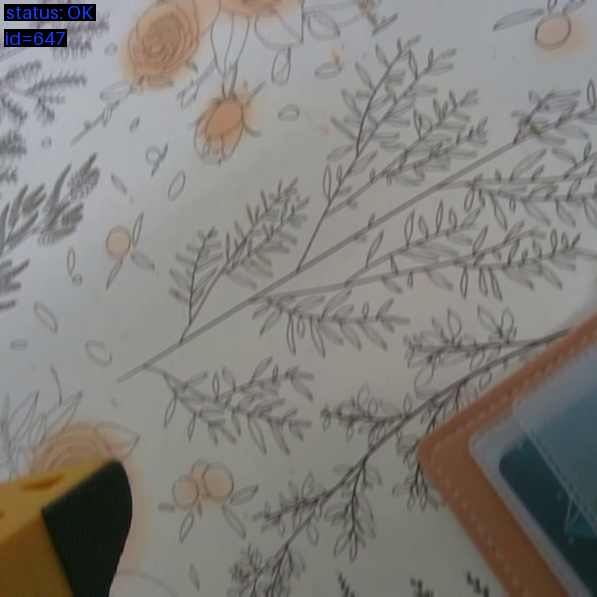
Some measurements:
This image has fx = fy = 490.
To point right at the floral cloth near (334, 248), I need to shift 0.7 centimetres to the left and 2.9 centimetres up.
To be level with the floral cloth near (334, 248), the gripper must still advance 5.1 centimetres.
